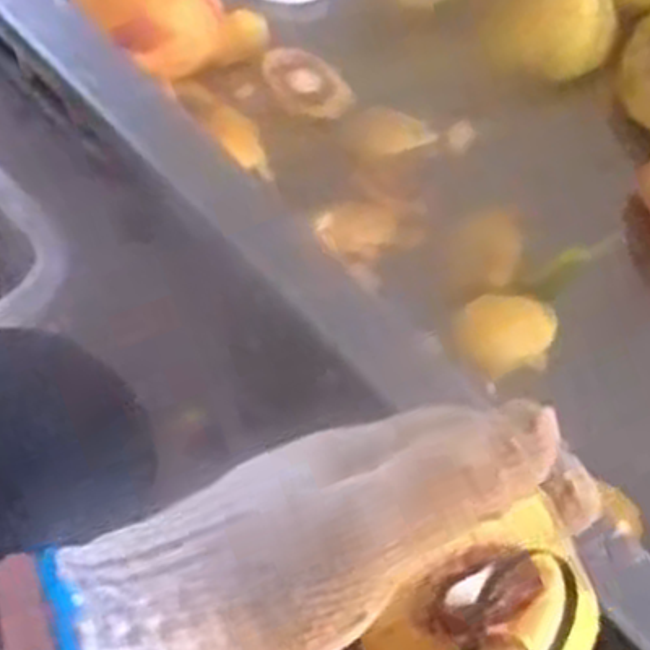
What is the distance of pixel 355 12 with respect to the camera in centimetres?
57.8

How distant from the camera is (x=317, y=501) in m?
0.299

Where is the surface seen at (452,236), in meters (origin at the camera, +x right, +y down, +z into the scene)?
(0.050, -0.035, 0.506)

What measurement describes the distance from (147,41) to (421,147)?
0.116 m

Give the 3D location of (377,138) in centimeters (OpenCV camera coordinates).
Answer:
(2.2, -7.6, 53.2)

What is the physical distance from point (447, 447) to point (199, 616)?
69mm

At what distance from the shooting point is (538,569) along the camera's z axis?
1.048 feet

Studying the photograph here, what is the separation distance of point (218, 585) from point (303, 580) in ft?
0.062

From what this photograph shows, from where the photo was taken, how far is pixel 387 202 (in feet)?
1.699

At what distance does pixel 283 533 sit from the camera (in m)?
0.292

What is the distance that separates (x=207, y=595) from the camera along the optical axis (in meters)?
0.286

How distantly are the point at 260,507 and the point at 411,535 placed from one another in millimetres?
36

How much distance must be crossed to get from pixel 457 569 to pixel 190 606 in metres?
0.072

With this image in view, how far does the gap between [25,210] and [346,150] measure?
0.708 ft

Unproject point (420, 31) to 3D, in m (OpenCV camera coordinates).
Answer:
(0.042, -0.127, 0.569)

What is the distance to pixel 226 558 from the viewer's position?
289 mm

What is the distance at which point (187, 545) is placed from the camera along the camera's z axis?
29.2 cm

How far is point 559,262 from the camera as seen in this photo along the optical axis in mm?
497
